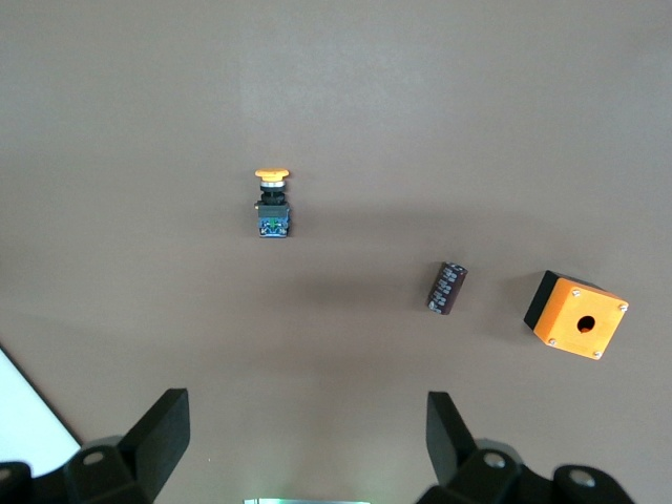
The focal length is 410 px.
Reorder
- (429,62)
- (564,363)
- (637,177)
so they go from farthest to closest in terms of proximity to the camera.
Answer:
(564,363) → (637,177) → (429,62)

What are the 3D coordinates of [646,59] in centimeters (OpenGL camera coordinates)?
(34.0, 21.5, -44.6)

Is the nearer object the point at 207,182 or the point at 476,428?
the point at 207,182

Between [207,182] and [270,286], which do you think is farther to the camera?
[270,286]

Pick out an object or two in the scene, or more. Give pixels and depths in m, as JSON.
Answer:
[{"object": "orange-yellow-capped button", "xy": [274, 203], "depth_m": 0.477}]

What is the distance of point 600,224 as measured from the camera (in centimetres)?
50.0

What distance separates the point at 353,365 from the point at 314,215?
0.713ft

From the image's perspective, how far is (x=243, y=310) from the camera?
54.2 cm

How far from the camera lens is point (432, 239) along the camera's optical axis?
0.509m

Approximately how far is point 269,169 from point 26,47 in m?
0.300

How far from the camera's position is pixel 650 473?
60.9cm

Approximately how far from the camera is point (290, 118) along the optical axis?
1.542 ft

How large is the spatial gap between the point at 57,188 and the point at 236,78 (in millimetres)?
264

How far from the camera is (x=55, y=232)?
1.688 ft

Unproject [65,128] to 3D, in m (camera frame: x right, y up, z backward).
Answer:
(-0.324, 0.148, -0.477)

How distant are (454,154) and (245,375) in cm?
40.4

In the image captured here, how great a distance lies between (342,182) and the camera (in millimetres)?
490

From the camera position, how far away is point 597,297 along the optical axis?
1.524 ft
